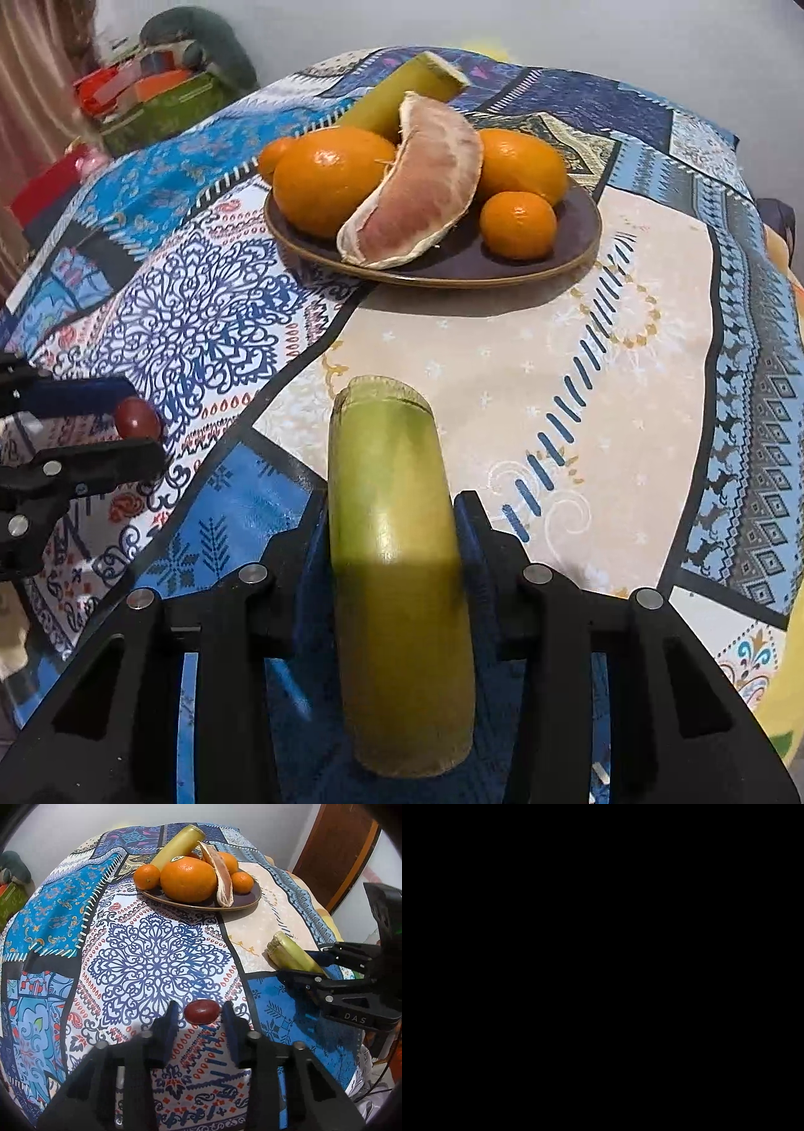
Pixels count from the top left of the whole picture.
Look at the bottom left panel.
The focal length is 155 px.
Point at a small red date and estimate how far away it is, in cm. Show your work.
Location: (201, 1012)
Edge pixels: (202, 999), (202, 1025)
Span in the image = 1025 - 999 = 26 px
Physical span ≈ 2.0 cm
Depth = focal length × physical span / span in the image = 155 × 2.0 / 26 = 11.9 cm
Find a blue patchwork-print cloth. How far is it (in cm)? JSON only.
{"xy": [156, 965], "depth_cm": 14.1}
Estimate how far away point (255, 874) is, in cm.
27.4
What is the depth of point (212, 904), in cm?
17.4
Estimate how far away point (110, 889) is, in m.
0.19
